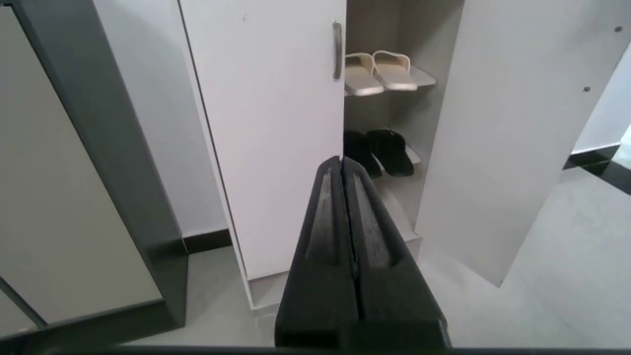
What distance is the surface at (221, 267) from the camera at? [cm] It's 92.2 centimetres away.
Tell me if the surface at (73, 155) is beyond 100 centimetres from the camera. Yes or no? no
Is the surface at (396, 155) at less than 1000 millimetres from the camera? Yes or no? yes
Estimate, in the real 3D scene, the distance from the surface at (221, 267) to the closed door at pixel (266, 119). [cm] It's about 55.3 centimetres.
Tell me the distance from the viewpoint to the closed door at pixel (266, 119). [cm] 52.5 centimetres or so.
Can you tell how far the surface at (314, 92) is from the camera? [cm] Estimated at 51.9 centimetres.
